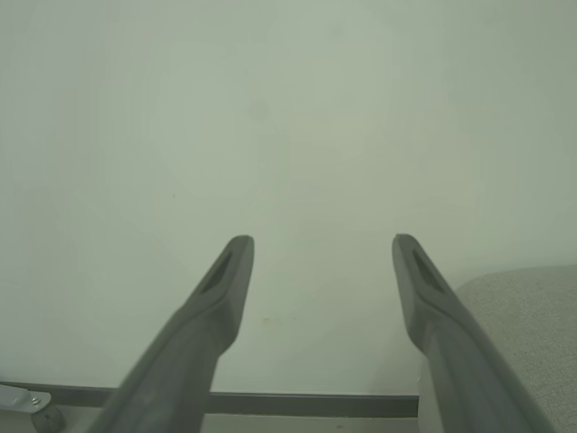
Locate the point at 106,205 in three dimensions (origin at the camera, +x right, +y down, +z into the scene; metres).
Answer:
(-0.263, -0.016, 0.552)

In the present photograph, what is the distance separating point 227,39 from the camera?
431 millimetres

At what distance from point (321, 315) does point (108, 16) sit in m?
0.48

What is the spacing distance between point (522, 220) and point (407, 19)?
283mm

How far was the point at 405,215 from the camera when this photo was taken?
17.94 inches

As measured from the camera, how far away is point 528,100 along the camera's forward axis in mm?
375

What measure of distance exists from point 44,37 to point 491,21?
533 millimetres

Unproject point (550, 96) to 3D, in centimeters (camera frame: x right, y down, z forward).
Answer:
(29.7, -13.8, 36.8)

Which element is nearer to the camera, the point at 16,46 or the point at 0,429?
the point at 16,46

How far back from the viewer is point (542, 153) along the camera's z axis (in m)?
0.39

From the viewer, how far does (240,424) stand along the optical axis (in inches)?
24.91

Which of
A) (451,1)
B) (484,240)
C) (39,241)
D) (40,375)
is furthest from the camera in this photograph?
(40,375)

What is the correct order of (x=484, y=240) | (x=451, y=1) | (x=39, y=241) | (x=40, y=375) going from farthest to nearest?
(x=40, y=375), (x=39, y=241), (x=484, y=240), (x=451, y=1)

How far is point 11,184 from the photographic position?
57.5cm

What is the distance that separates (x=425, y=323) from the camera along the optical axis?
7.8 centimetres

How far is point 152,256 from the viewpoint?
56.7 cm

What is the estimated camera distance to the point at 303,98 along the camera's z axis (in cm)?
43.5

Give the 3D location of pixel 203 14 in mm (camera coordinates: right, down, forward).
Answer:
(-95, -230, 427)

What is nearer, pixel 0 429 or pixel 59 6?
pixel 59 6

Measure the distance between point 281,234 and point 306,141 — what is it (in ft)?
0.44

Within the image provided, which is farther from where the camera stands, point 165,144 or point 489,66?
point 165,144

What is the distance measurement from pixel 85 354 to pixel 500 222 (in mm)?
738

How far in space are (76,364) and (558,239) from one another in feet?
2.76
